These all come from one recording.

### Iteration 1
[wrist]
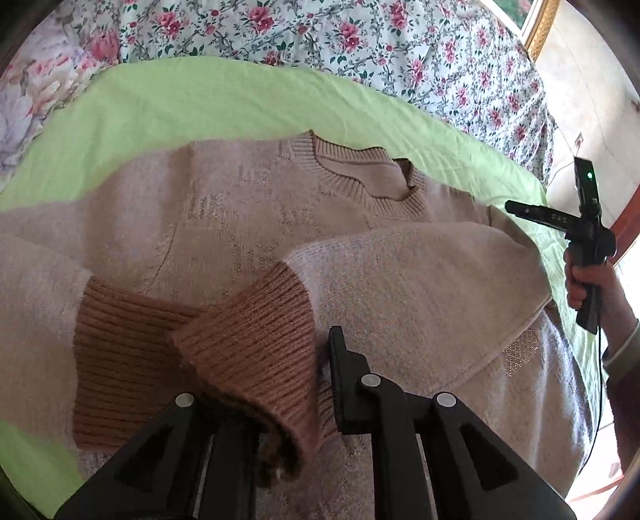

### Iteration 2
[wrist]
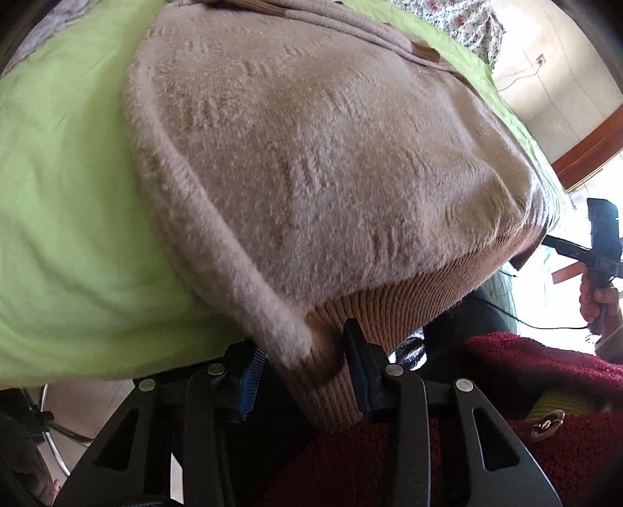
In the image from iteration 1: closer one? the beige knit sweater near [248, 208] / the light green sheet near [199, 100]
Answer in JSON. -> {"result": "beige knit sweater"}
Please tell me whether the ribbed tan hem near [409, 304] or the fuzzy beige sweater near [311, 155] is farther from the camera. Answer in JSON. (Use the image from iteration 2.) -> {"result": "ribbed tan hem"}
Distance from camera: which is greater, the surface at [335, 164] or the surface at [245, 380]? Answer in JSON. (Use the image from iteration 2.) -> {"result": "surface at [335, 164]"}
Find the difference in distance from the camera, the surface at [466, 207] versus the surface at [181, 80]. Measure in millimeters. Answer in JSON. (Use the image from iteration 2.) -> {"result_mm": 53}
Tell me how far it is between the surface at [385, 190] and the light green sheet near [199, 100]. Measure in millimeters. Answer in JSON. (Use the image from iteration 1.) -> {"result_mm": 232}
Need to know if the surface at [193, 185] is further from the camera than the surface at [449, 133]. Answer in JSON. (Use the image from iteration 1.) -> {"result": false}
